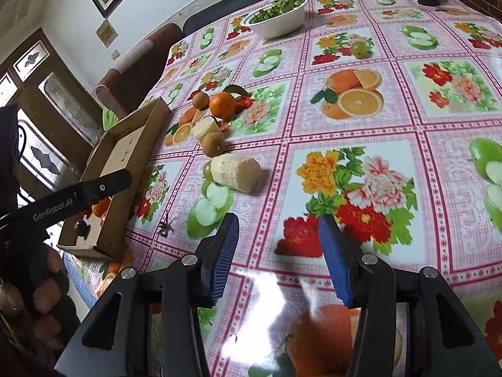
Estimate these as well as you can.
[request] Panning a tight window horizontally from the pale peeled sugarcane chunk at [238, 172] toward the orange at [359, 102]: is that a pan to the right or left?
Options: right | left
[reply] right
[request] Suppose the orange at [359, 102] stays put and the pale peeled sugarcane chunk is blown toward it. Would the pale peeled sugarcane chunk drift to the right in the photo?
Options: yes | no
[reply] yes
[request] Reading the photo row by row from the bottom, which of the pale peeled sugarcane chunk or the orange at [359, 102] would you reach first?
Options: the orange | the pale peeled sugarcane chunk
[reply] the pale peeled sugarcane chunk
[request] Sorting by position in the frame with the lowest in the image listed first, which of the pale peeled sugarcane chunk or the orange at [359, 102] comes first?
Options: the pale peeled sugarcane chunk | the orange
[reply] the pale peeled sugarcane chunk
